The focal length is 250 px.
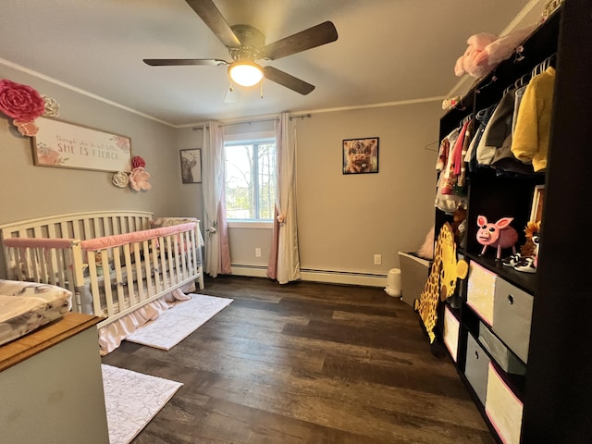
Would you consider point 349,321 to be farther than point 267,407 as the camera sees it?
Yes

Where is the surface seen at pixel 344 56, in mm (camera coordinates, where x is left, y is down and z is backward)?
(-364, -1236, -1836)

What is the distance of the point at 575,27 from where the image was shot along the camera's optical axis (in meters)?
0.74

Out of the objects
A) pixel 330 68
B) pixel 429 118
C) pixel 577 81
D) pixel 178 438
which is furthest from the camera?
pixel 429 118

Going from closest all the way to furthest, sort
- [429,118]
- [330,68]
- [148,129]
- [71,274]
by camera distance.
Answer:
[71,274] → [330,68] → [429,118] → [148,129]

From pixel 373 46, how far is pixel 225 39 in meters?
1.02

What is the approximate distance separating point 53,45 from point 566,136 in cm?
284

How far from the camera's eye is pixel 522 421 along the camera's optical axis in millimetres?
911

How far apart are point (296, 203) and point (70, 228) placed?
2350 mm

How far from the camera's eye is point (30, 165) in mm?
2078

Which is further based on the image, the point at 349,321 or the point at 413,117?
the point at 413,117

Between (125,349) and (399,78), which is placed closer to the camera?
(125,349)

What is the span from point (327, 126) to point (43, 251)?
2879 mm

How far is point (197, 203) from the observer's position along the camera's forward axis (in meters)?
3.63

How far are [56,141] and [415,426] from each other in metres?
3.41

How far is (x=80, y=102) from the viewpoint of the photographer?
2.41 meters

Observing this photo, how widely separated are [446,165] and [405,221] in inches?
50.6

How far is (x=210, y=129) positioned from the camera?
129 inches

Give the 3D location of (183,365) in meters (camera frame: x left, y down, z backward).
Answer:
(0.77, 0.98, -1.67)

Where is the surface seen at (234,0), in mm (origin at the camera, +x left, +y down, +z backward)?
(324, -1165, -1290)

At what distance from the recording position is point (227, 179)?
3469 mm

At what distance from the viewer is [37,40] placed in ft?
5.32

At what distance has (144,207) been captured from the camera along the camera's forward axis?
10.4 feet
